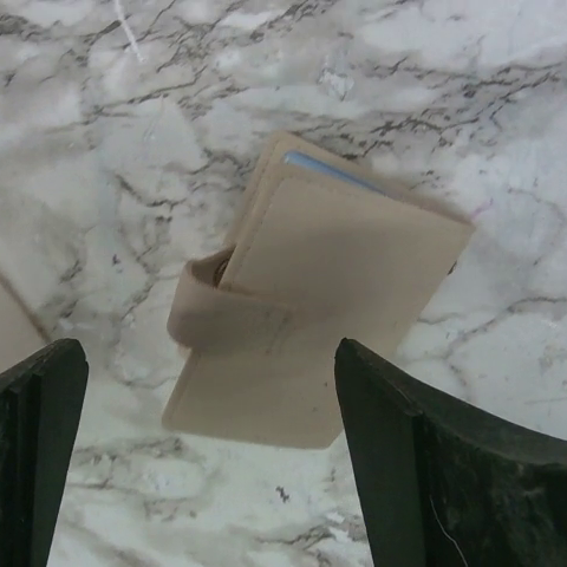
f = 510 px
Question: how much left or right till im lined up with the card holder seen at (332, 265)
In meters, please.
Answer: right by 0.038m

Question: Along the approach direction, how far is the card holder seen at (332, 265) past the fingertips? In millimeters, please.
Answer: 25mm

